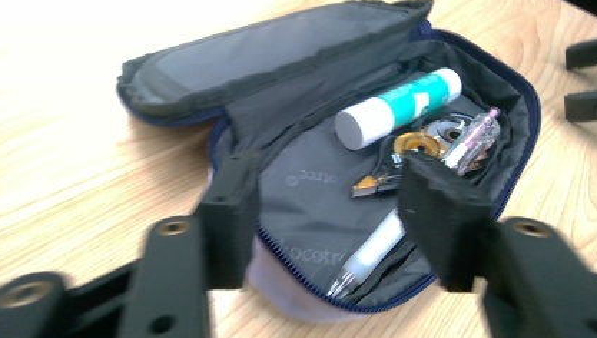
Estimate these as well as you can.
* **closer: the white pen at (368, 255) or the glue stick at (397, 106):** the white pen
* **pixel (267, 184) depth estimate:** 17.1 centimeters
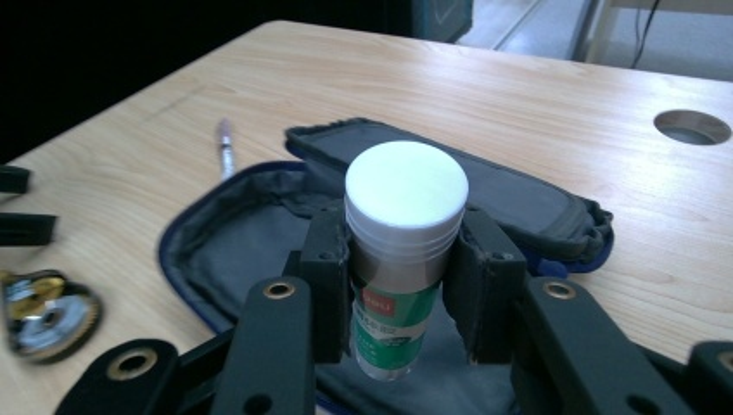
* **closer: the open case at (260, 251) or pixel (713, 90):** the open case at (260, 251)
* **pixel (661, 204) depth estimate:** 24.7 centimeters
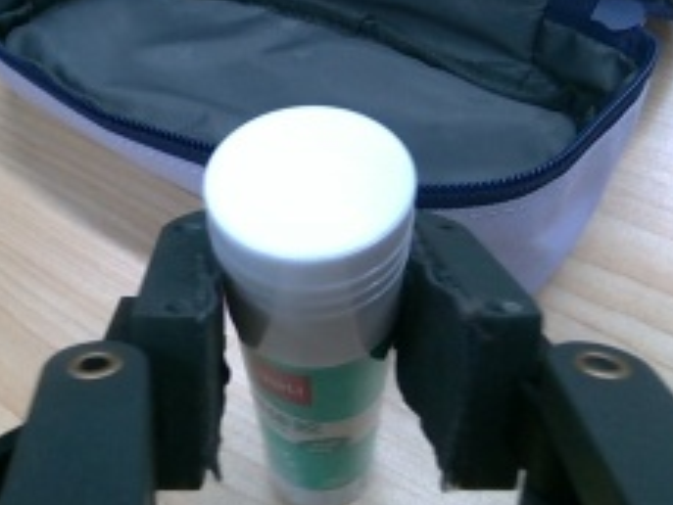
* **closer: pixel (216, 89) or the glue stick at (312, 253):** the glue stick at (312, 253)
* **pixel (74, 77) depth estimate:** 20.8 centimeters
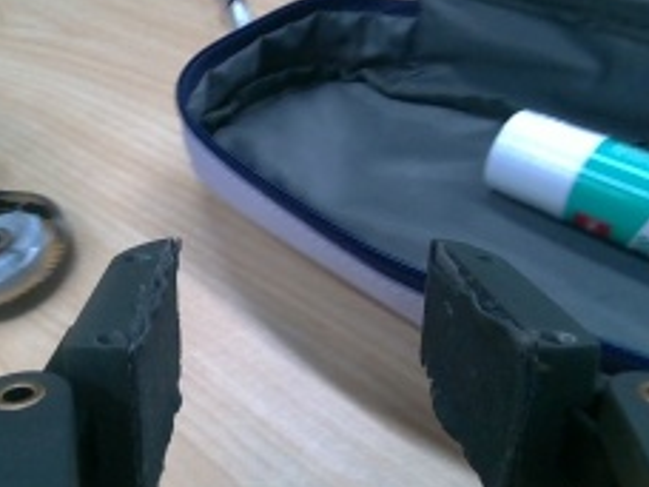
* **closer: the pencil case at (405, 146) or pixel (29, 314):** pixel (29, 314)
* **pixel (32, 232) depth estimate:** 19.6 centimeters
